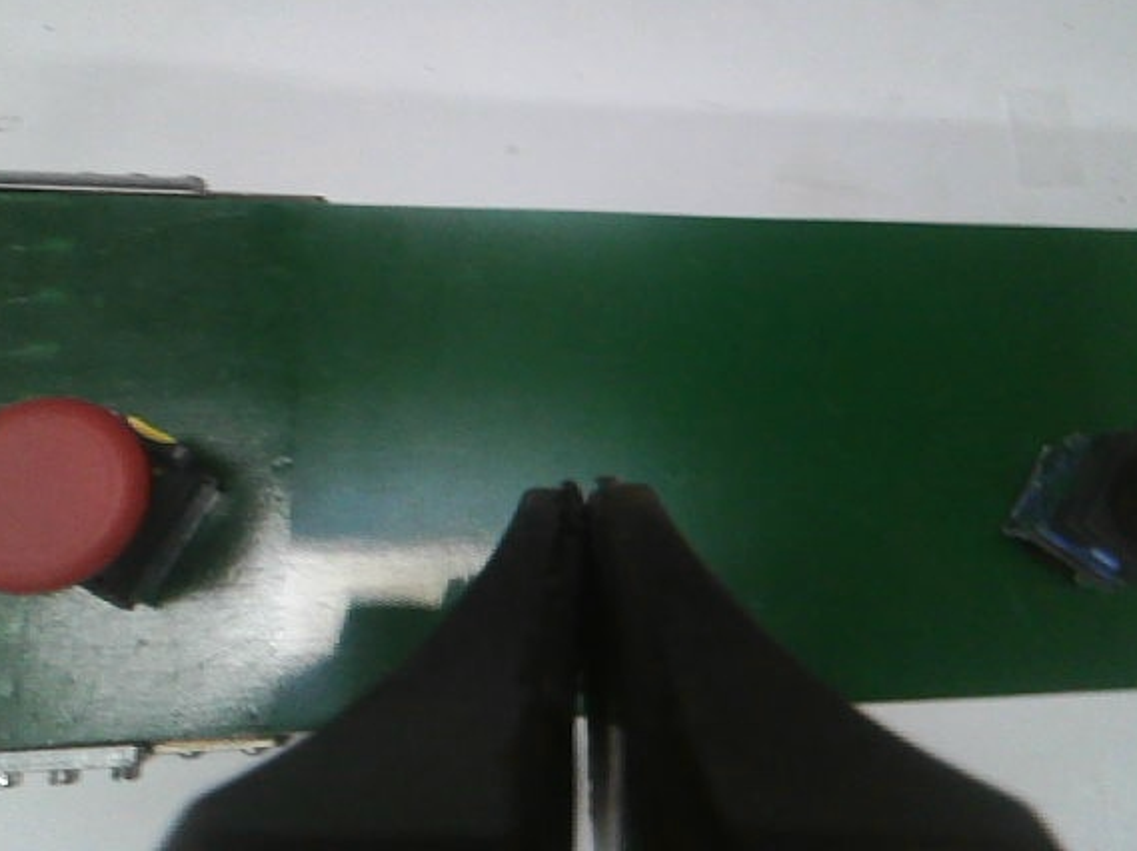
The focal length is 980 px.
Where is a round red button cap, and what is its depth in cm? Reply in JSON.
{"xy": [48, 480], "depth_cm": 19.9}
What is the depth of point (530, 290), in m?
0.291
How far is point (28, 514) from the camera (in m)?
0.196
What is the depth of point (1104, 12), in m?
0.437
